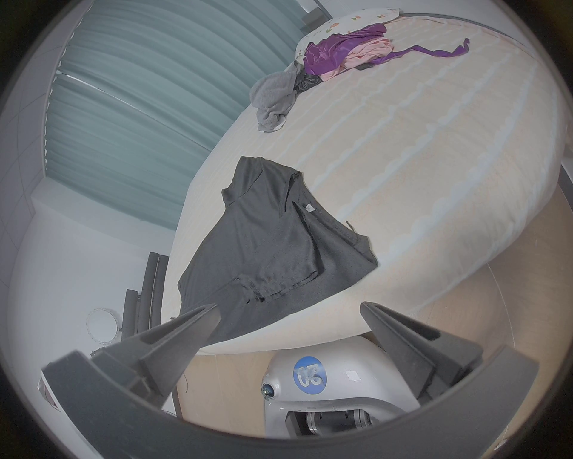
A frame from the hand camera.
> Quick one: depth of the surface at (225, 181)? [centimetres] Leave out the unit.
55.5
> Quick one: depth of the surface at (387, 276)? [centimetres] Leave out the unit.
13.3
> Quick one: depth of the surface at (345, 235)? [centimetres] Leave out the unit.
17.4
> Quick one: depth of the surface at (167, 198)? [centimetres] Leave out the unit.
185.9
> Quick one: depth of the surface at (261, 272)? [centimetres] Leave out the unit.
23.6
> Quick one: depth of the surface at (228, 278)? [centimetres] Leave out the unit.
30.7
